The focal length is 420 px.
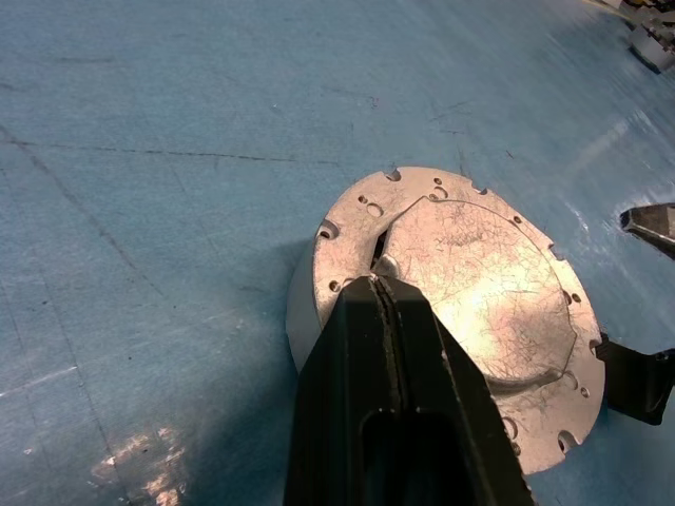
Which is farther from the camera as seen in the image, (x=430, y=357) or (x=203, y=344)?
(x=203, y=344)

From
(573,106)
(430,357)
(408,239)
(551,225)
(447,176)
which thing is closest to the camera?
(430,357)

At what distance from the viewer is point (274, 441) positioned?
11.1 cm

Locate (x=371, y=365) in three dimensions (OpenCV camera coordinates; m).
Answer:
(0.005, 0.018, 0.066)

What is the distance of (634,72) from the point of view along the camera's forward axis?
57.5 centimetres

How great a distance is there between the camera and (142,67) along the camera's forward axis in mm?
162

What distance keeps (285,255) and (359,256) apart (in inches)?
1.58

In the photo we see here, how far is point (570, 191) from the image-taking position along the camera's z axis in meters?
0.29

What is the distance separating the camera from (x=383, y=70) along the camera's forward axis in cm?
25.4

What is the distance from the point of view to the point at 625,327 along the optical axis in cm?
22.4

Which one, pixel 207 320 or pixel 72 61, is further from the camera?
pixel 72 61

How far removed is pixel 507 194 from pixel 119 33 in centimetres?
21.0

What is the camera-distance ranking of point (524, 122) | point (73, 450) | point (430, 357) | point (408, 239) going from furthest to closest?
1. point (524, 122)
2. point (408, 239)
3. point (73, 450)
4. point (430, 357)

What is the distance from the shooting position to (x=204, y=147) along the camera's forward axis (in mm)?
155

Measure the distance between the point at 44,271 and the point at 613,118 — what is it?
1.635 feet

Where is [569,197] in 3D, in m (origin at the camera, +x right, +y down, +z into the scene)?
(0.158, -0.039, 0.281)

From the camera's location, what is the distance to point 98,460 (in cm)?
9.2

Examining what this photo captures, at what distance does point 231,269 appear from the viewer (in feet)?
0.43

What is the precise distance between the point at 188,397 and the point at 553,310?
0.11m

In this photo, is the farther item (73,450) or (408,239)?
(408,239)

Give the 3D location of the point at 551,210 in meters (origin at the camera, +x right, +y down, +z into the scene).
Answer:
(0.134, -0.028, 0.260)

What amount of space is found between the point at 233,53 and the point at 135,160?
3.38 inches
